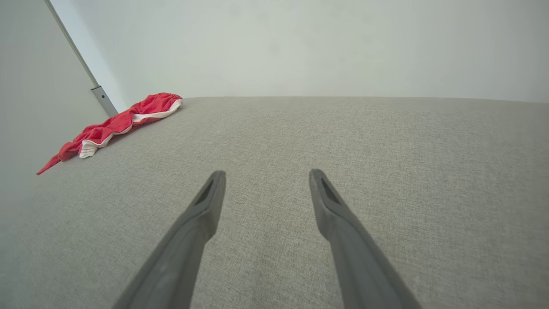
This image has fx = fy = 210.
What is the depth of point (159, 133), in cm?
37.4
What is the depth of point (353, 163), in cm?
21.4
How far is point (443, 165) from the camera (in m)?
0.191
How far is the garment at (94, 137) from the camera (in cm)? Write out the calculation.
Actual size ≈ 30.1 cm
Edges: (46, 163), (177, 95)
Size in the image = sqrt((177 - 46)^2 + (163 - 95)^2) = 148 px
Depth = focal length * actual size / size in the image = 210 * 30.1 / 148 = 42.7 cm
